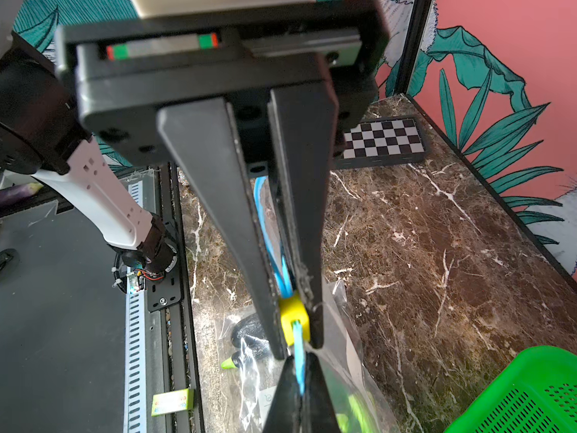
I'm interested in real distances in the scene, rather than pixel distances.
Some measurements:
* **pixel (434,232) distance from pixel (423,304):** 152 millimeters
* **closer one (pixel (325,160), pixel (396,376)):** pixel (325,160)
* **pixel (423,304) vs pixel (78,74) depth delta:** 409 millimeters
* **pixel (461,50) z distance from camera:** 573 millimeters
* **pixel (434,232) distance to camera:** 544 millimeters
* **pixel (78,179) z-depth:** 341 millimeters
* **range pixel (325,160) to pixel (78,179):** 384 millimeters
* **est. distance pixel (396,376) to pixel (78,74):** 521 millimeters
